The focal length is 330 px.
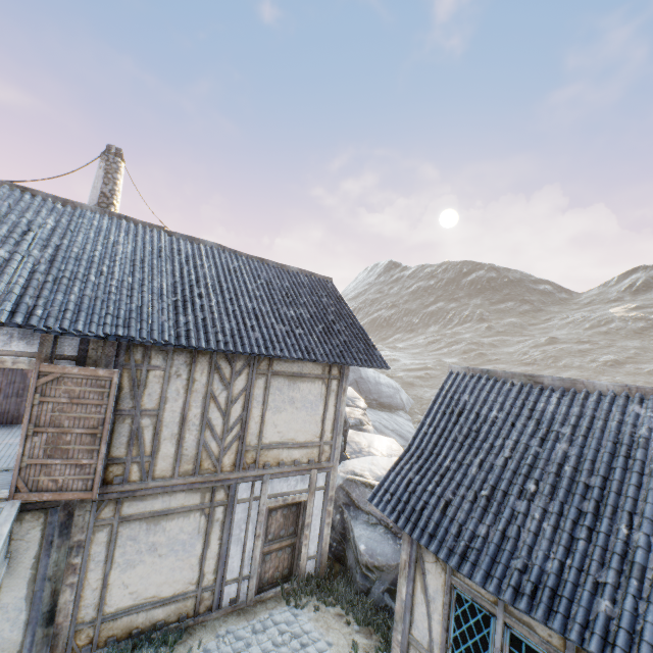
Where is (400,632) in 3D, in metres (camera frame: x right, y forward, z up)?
(1.40, 6.18, -5.78)

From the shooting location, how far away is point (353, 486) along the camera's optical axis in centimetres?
1003

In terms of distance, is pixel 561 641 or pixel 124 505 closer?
pixel 561 641

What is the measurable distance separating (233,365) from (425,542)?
5029 mm

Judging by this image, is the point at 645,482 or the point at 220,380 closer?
the point at 645,482

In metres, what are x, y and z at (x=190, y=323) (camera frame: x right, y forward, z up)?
(-2.80, 6.71, 0.05)

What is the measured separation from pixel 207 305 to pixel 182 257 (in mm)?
1934

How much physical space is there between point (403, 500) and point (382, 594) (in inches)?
147

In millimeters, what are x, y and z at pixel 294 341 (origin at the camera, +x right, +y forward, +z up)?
(-791, 8039, -364)

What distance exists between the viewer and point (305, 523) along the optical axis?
8.45 m

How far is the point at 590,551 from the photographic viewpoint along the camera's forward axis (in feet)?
14.3

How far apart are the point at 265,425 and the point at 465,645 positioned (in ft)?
17.3

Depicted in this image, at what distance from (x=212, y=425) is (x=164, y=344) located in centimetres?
221

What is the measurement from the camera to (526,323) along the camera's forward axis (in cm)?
7806

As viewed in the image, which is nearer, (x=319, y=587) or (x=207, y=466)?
(x=207, y=466)

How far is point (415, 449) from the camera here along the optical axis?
7.11 metres

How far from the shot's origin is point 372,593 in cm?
813

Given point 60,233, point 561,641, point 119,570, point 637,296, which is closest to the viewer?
point 561,641

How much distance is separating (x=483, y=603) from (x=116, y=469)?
6637mm

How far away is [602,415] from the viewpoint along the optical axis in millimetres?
5488

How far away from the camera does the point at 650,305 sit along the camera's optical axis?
228 feet

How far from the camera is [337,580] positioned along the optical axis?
8438mm

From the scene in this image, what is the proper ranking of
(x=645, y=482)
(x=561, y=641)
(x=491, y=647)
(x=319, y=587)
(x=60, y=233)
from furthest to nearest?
(x=319, y=587) > (x=60, y=233) > (x=491, y=647) > (x=645, y=482) > (x=561, y=641)
